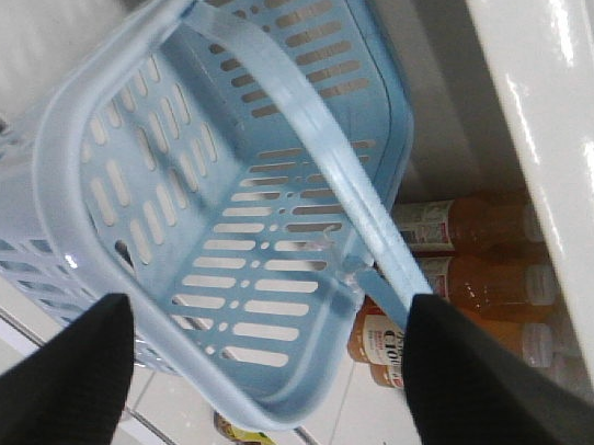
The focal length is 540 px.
In camera coordinates, point (86,112) has a depth of 20 cm.
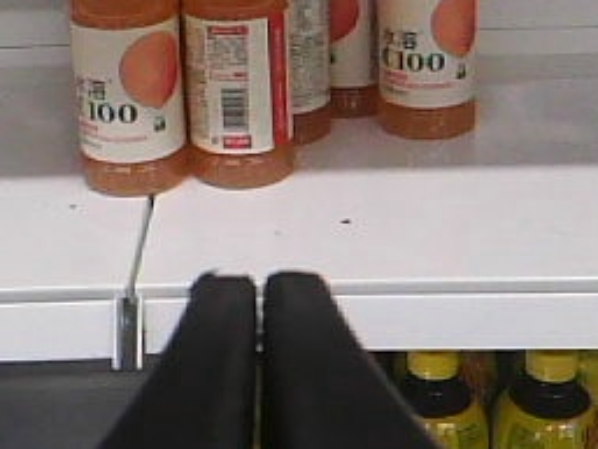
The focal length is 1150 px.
In camera coordinates, point (117,145) has a depth of 66 cm.
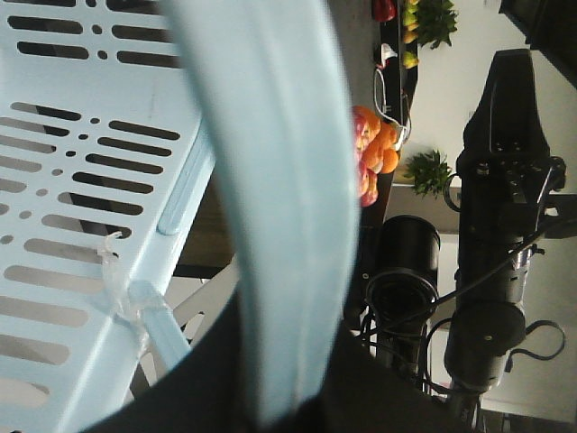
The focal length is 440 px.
In camera coordinates, point (64,55) has a depth of 30 cm.
